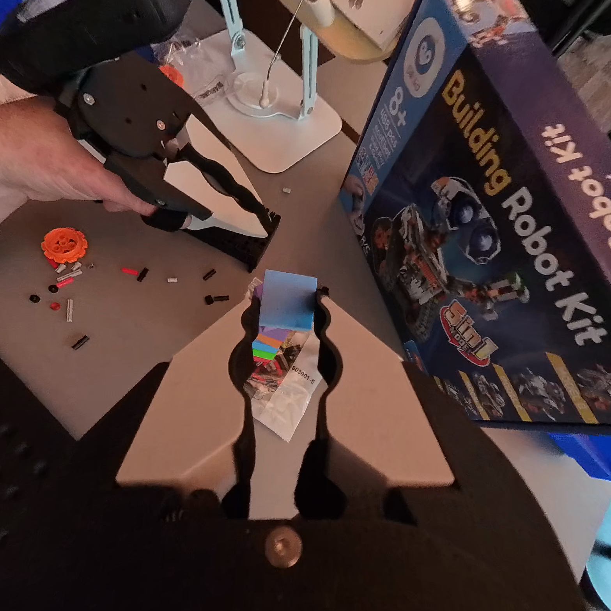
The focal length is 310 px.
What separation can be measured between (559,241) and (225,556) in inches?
9.20

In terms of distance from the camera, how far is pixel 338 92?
20.31 inches

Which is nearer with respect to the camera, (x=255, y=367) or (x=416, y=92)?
(x=416, y=92)

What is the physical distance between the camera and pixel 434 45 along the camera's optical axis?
248 mm

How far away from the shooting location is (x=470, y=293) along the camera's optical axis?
266 millimetres

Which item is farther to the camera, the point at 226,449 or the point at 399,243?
the point at 399,243

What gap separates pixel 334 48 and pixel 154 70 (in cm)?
16.5

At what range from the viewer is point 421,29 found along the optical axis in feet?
0.840

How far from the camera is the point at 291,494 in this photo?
0.967ft

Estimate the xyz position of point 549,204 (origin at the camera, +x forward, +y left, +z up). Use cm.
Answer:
(19.9, -14.2, 5.7)

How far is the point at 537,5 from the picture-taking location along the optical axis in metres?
1.057

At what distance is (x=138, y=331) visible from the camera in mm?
311

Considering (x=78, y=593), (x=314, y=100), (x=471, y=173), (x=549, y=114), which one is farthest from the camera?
(x=314, y=100)

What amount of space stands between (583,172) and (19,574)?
0.283m

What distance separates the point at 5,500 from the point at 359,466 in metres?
0.314

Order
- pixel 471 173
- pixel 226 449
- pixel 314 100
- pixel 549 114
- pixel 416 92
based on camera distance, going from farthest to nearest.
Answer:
pixel 314 100, pixel 416 92, pixel 471 173, pixel 549 114, pixel 226 449

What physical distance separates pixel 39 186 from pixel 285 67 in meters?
0.421

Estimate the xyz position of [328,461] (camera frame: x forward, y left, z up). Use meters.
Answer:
(0.071, -0.005, -0.037)

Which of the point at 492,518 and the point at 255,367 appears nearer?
the point at 492,518

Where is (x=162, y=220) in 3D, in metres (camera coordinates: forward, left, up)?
(0.244, 0.112, 0.065)

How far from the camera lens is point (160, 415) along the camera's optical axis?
0.236ft

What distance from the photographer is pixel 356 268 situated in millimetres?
411

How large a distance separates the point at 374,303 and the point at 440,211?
0.147 m
